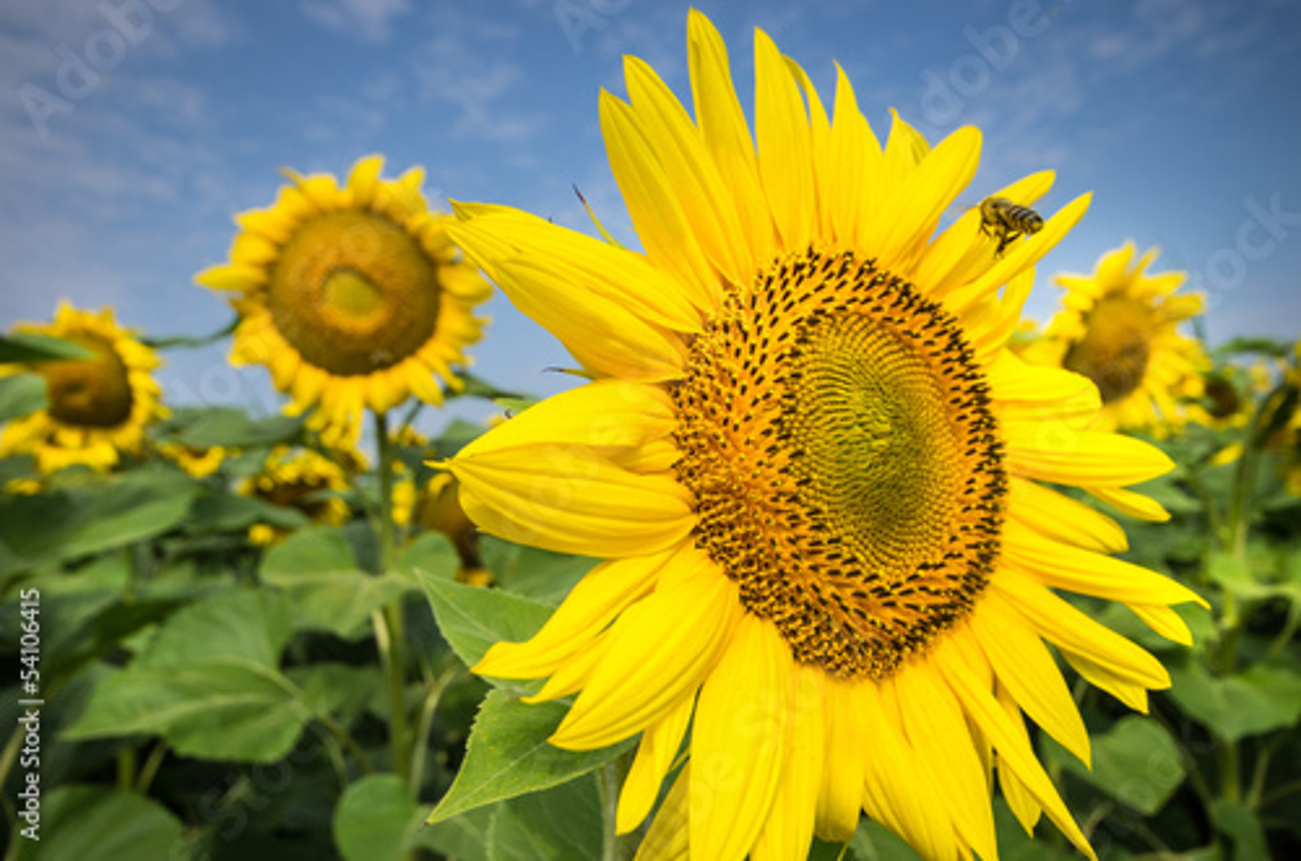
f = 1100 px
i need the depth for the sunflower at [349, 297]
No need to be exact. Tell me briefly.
Roughly 86 cm from the viewpoint.
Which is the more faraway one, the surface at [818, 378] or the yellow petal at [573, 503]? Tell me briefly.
the surface at [818, 378]
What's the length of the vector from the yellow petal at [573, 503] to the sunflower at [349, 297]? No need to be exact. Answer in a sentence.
The distance is about 55 cm.
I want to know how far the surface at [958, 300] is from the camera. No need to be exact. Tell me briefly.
Close to 45 cm.
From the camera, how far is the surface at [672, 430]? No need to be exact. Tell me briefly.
Looks like 40 cm.
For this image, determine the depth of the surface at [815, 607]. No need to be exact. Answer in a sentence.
I'd say 40 cm.
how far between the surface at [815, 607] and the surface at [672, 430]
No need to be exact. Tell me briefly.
~8 cm
